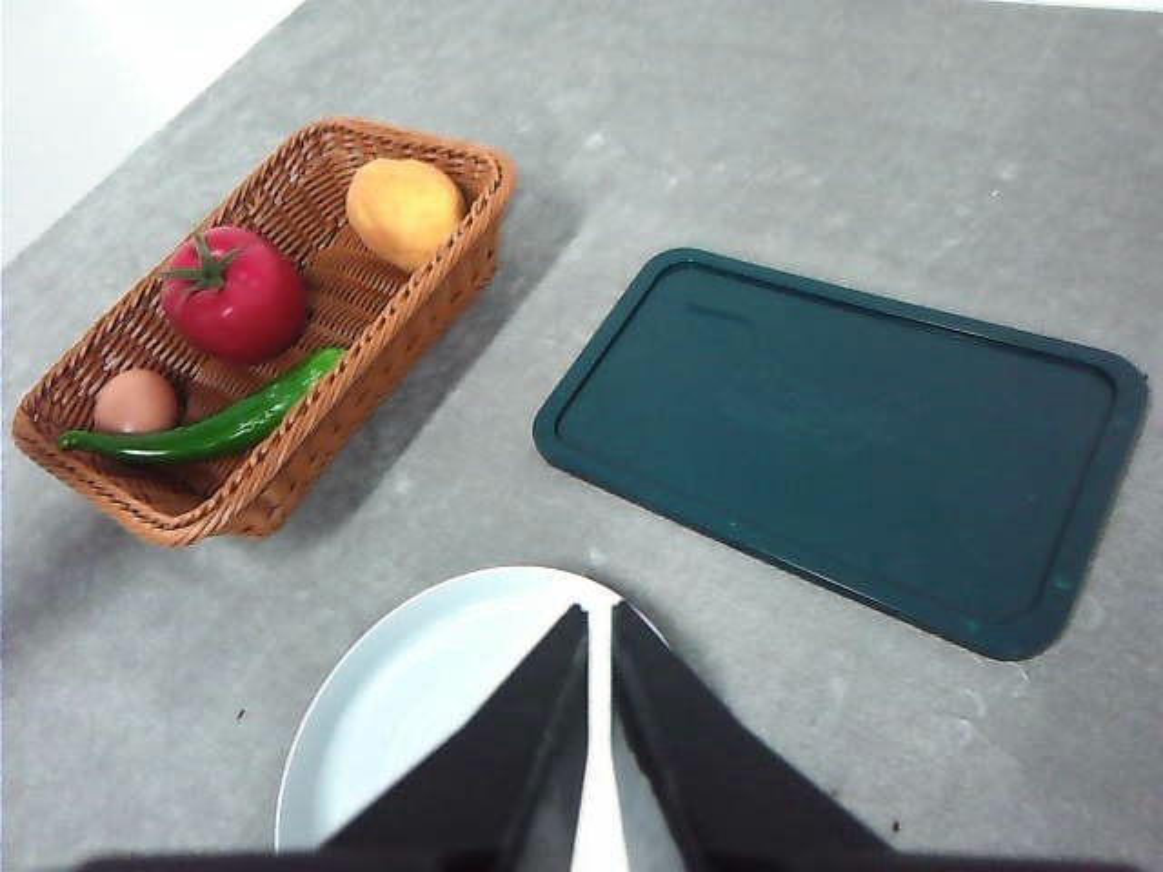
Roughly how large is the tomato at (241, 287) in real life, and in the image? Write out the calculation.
Real size ≈ 7.8 cm
Opposite edges: (192, 344), (277, 248)
Size in the image = √((277 − 192)² + (344 − 248)²) = 128 px
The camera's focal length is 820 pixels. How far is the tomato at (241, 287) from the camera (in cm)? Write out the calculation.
Distance = focal length × real size / size in the image = 820 × 7.8 / 128 = 50.0 cm
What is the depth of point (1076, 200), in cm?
45.0
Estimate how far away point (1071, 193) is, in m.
0.45
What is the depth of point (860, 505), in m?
0.38
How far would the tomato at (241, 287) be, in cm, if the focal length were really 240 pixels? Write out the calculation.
Distance = focal length × real size / size in the image = 240 × 7.8 / 128 = 14.6 cm
